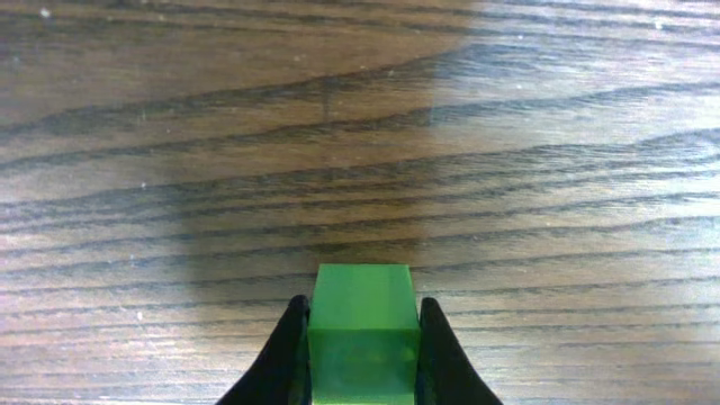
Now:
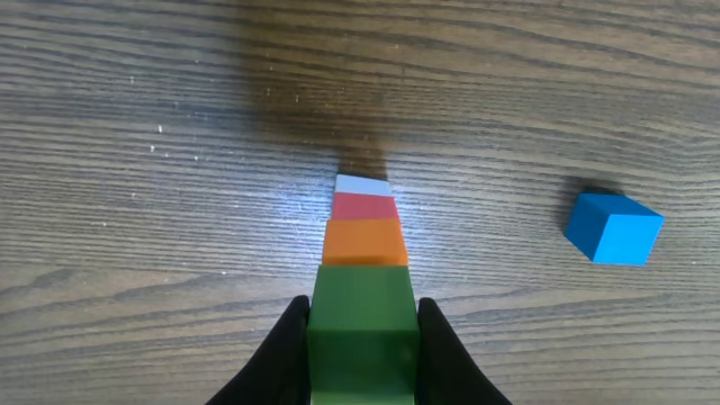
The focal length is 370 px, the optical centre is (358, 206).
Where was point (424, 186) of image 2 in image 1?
out of view
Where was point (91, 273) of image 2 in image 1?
out of view
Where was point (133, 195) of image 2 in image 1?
out of view
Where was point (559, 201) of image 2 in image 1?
out of view
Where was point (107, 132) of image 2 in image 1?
out of view
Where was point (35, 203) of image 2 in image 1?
out of view
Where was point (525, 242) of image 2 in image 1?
out of view
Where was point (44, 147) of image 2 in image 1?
out of view
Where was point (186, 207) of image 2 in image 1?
out of view
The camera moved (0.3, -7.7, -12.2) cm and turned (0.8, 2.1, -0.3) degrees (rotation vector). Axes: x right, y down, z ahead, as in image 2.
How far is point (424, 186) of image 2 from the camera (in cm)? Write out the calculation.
Same point in image 1: out of view, so can't triangulate
Estimated depth ≈ 18.4 cm
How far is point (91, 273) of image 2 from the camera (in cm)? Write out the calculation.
Same point in image 1: out of view, so can't triangulate
Estimated depth ≈ 19.9 cm
